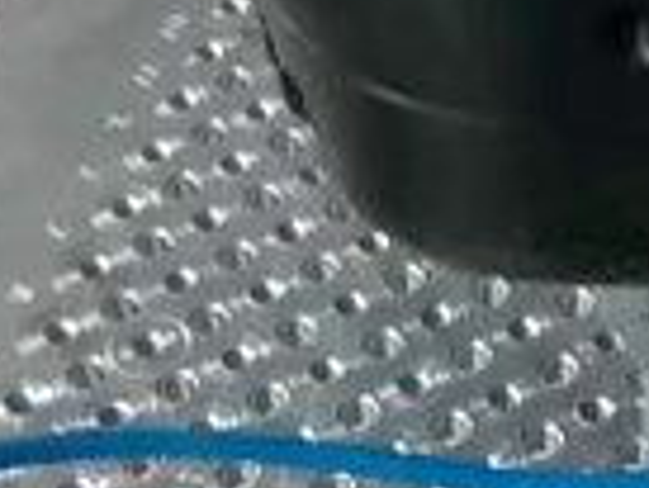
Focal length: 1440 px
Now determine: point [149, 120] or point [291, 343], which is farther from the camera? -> Point [149, 120].
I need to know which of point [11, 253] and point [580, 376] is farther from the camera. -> Point [11, 253] is more distant.
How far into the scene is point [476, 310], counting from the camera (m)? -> Around 0.322 m.
